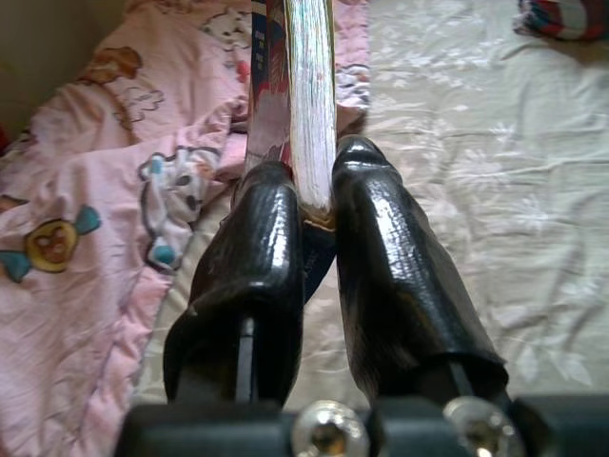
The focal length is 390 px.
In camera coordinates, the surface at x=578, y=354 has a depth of 0.398 metres.
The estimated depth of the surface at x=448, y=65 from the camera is 0.774 metres.
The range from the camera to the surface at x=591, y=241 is 0.485 metres.
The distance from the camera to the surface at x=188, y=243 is 0.529 metres.
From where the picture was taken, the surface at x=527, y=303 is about 0.439 metres away.
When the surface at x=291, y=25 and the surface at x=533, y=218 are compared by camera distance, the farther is the surface at x=533, y=218.
